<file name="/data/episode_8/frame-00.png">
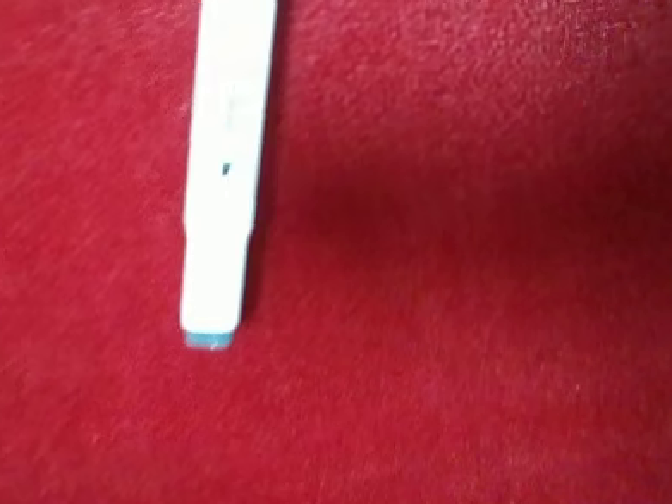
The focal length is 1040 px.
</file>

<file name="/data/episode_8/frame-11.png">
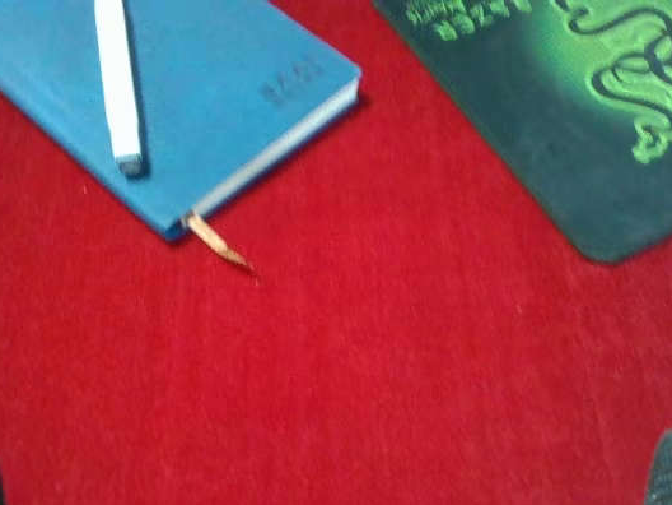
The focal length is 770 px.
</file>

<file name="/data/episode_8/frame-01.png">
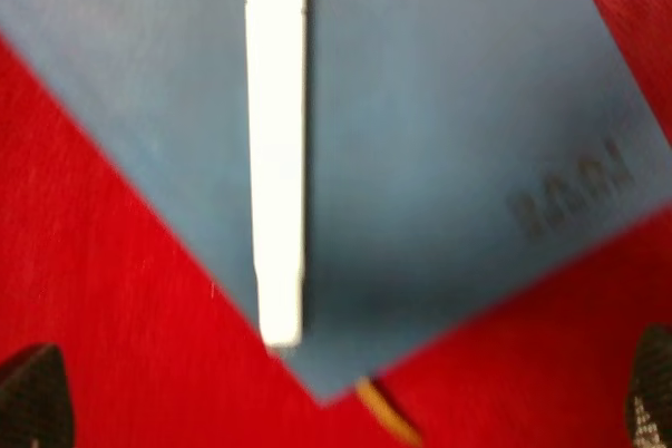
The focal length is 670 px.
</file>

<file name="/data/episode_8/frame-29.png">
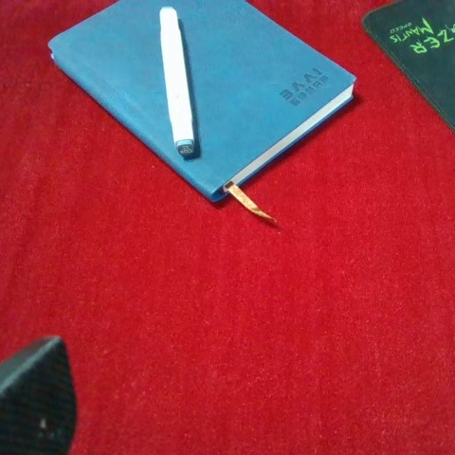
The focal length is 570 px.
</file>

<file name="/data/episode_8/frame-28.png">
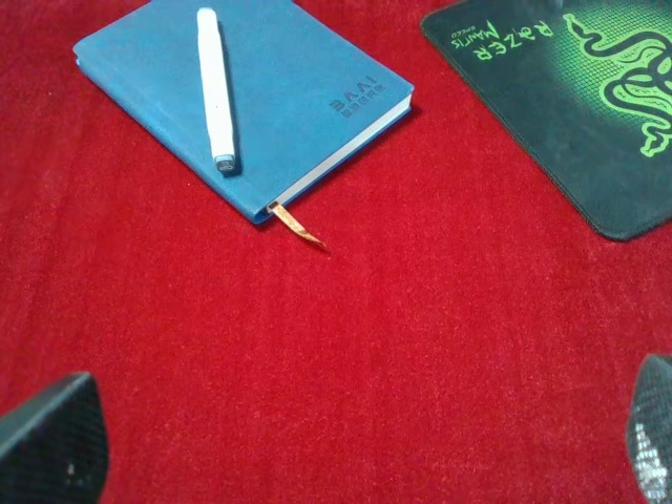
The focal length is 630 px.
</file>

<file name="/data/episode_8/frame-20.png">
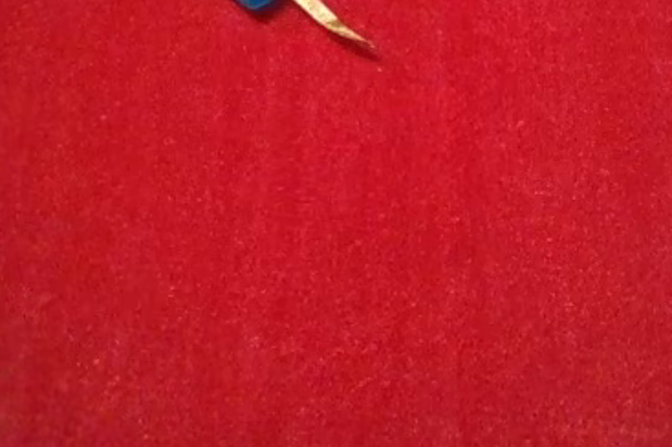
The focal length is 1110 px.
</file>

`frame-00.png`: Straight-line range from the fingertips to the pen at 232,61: 0.123 m.
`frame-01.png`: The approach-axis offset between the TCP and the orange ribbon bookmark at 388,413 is 0.115 m.
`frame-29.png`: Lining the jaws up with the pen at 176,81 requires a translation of 0.086 m to the left and 0.008 m up.
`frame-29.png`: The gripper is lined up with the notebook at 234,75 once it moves 0.043 m to the left and 0.010 m up.
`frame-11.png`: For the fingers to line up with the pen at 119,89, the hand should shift 0.098 m to the left.
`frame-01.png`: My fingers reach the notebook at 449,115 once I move 0.039 m to the right, 0.020 m up and 0.116 m forward.
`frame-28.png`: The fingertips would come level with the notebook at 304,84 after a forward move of 0.367 m.
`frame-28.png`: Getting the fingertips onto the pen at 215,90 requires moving 0.088 m to the left, 0.008 m up and 0.348 m forward.
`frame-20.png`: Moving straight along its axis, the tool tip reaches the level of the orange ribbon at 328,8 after 0.282 m.
